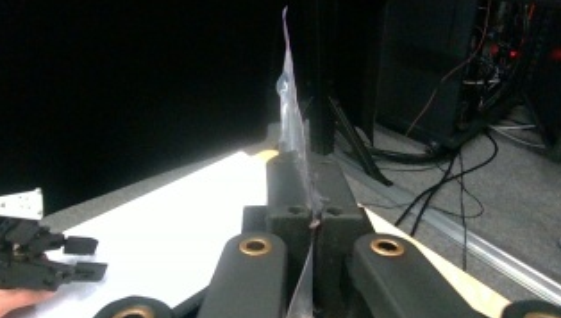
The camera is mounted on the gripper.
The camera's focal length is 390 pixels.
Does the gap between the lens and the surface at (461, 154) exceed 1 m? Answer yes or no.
Yes
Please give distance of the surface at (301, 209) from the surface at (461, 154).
Approximately 1.84 m
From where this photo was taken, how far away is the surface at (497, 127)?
Approximately 1.89 m
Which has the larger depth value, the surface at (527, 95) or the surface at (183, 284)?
The surface at (527, 95)
